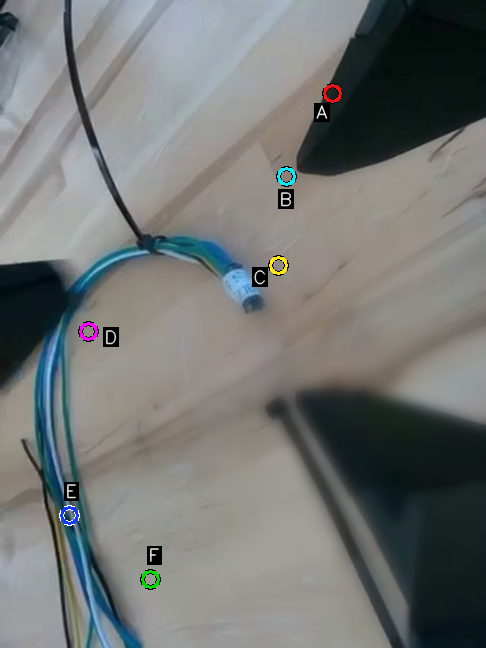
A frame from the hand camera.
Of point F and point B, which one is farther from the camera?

point F

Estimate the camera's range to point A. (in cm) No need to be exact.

approx. 8 centimetres

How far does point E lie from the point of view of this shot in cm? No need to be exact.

approx. 27 centimetres

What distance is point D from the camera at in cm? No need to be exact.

approx. 28 centimetres

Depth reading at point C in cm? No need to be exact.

approx. 19 centimetres

